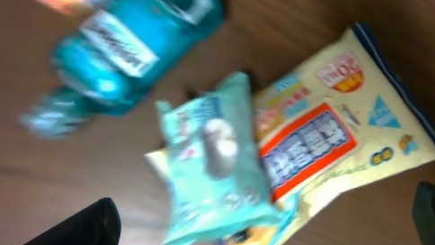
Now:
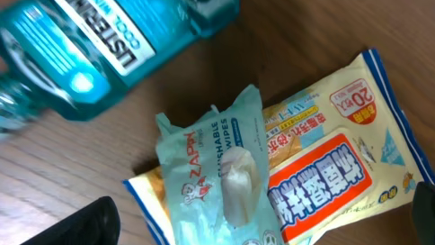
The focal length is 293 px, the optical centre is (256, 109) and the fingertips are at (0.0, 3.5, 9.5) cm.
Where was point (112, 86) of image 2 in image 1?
[132, 85]
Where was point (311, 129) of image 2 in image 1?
[296, 102]
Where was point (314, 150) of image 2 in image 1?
[297, 120]
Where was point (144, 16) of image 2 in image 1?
[147, 33]
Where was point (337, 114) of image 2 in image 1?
[321, 86]
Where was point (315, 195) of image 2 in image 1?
[298, 157]
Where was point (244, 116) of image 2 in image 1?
[226, 95]
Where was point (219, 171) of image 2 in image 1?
[200, 138]
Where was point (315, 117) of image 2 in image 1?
[299, 91]
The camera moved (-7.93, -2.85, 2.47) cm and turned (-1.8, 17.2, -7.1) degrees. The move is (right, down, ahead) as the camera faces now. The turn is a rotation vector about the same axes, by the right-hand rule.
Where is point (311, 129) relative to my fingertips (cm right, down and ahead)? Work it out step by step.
In image 1: (296, 102)
Lens distortion: small
With the camera's turn undone = (296, 102) rotated by (1.8, -17.2, 7.1) degrees = (209, 92)
Disparity in x = 209 − 311 = -102 px
Pixels from centre = 209 − 256 = -47 px
Depth = (focal length × move right − pixels from centre × move ahead) / disparity = (293 × (-7.93) − (-47) × 2.47) / (-102) = (-2323.49 − (-116.09)) / (-102) = -2207.4 / (-102) = 21.6 cm
Right of the camera = (x − centre x) × depth / focal length = (311 − 256) × 21.6 / 293 = 4.1 cm
Down from the camera = (y − centre y) × depth / focal length = (129 − 109) × 21.6 / 293 = 1.5 cm
Offset = (right, down, depth) − fingertips = (4.1, 1.5, 21.6) − (0.0, 3.5, 9.5) = (4.1, -2.0, 12.1) cm
Between the fingers? no
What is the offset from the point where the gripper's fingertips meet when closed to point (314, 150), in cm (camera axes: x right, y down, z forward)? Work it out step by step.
In image 1: (297, 120)
Lens distortion: small
With the camera's turn undone = (297, 120) rotated by (1.8, -17.2, 7.1) degrees = (207, 110)
Disparity in x = 207 − 314 = -107 px
Pixels from centre = 207 − 256 = -49 px
Depth = (focal length × move right − pixels from centre × move ahead) / disparity = (293 × (-7.93) − (-49) × 2.47) / (-107) = (-2323.49 − (-121.03)) / (-107) = -2202.46 / (-107) = 20.6 cm
Right of the camera = (x − centre x) × depth / focal length = (314 − 256) × 20.6 / 293 = 4.1 cm
Down from the camera = (y − centre y) × depth / focal length = (150 − 109) × 20.6 / 293 = 2.9 cm
Offset = (right, down, depth) − fingertips = (4.1, 2.9, 20.6) − (0.0, 3.5, 9.5) = (4.1, -0.6, 11.1) cm
Between the fingers? no
